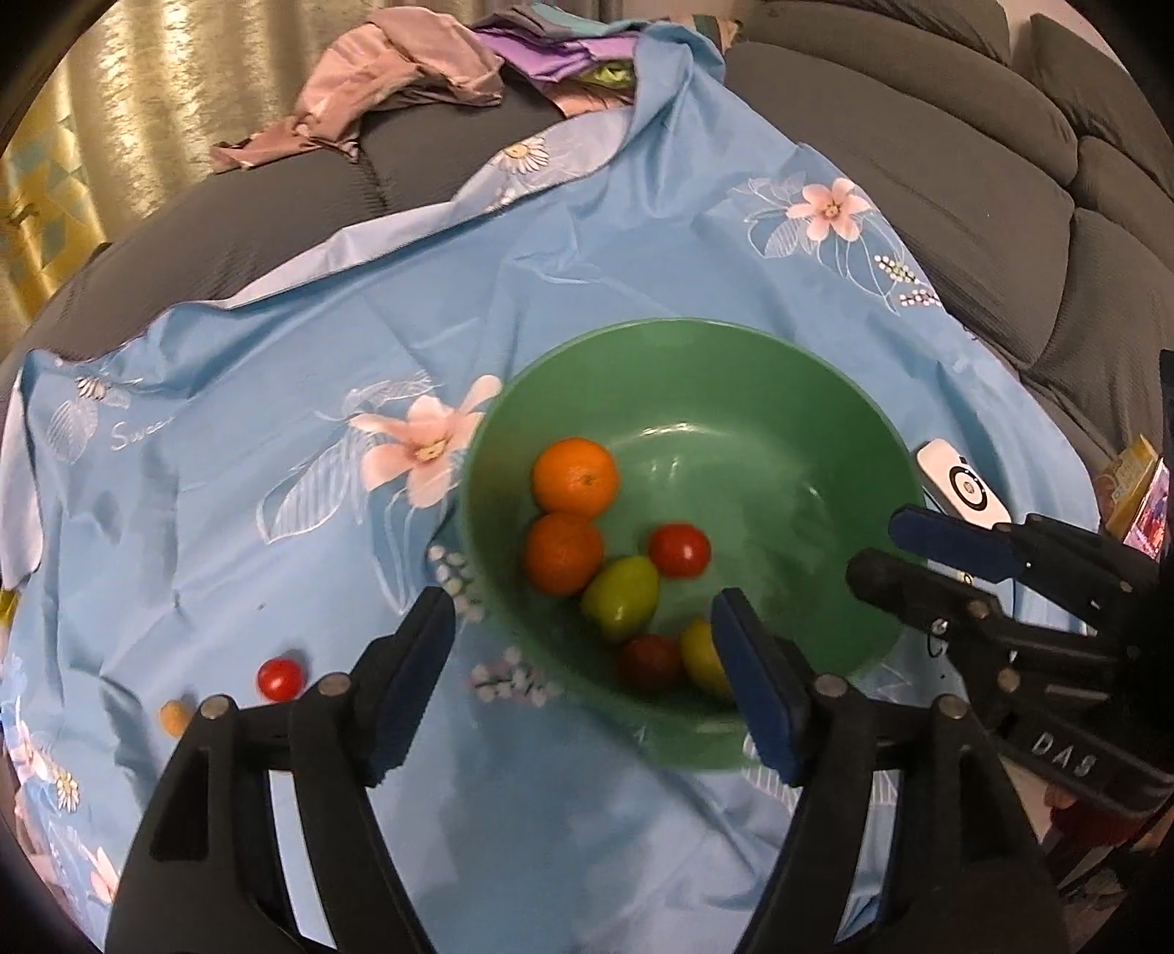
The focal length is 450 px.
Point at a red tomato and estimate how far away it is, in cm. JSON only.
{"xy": [679, 548], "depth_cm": 21.4}
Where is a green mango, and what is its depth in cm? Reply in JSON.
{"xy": [621, 597], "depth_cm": 19.5}
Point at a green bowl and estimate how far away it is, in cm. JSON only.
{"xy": [731, 432], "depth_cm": 26.6}
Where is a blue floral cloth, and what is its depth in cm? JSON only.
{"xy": [221, 494], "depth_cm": 25.1}
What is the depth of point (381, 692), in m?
0.070
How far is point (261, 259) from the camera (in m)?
0.347
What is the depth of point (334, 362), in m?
0.340
